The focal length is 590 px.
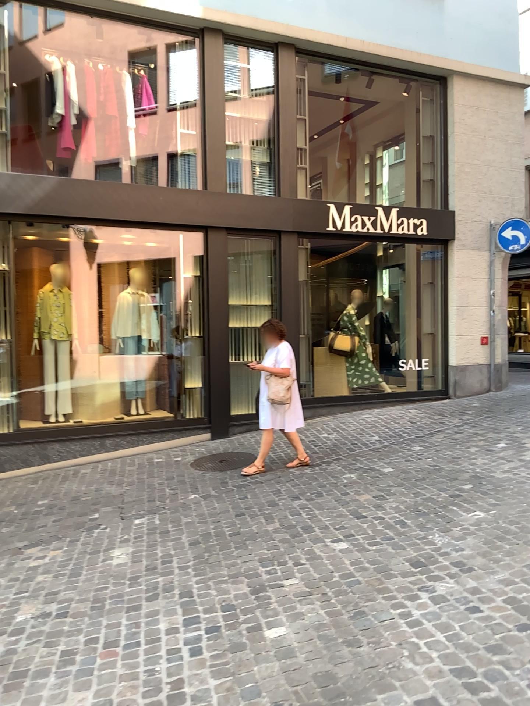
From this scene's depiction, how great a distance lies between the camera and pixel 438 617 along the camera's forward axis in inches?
109

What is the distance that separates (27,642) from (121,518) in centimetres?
190

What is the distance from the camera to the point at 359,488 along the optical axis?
4996 mm

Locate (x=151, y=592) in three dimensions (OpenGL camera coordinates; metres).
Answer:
(-0.67, -1.41, -3.43)

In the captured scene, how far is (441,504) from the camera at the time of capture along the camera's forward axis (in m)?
4.34

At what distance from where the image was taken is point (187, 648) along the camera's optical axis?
276cm

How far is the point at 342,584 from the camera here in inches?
128

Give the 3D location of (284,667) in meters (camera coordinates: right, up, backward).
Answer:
(0.08, -1.35, -2.52)

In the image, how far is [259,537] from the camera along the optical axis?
163 inches

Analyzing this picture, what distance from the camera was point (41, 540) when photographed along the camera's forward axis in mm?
4586

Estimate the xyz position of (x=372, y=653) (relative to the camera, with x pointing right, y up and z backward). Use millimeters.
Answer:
(461, -1311, -2545)

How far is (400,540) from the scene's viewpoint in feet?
12.4

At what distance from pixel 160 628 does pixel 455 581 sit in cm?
155

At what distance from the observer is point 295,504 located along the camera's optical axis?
475 cm
